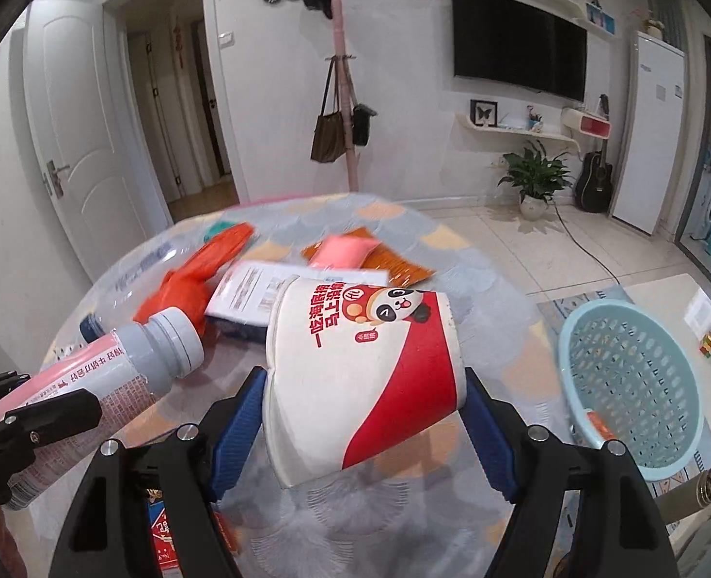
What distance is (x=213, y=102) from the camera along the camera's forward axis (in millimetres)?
2585

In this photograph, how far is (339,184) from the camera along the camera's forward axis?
174.5cm

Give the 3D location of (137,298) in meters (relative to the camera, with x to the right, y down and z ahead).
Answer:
(-0.215, 0.008, 0.237)

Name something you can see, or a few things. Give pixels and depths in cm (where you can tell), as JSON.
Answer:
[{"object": "coat stand", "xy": [341, 80], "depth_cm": 116.2}, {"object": "light blue perforated basket", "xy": [633, 379]}, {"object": "colourful flat packet", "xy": [162, 535]}]

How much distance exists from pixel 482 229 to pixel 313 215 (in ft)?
5.166

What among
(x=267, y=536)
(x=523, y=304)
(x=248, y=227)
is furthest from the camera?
(x=248, y=227)

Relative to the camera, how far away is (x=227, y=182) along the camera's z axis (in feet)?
9.462

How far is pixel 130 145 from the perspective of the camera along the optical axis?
147.2 centimetres

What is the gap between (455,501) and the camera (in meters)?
0.124

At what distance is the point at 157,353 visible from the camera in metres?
0.129

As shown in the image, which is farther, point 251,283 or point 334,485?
point 251,283

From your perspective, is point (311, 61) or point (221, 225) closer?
point (221, 225)

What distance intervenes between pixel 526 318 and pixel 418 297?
147 millimetres

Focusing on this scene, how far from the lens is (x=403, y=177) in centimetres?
175.7

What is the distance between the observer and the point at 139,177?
5.420 ft

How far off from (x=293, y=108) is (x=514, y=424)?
1749mm

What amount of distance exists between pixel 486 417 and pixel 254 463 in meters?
0.143

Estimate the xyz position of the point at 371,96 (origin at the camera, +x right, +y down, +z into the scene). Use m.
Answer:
(0.082, -1.076, 1.415)
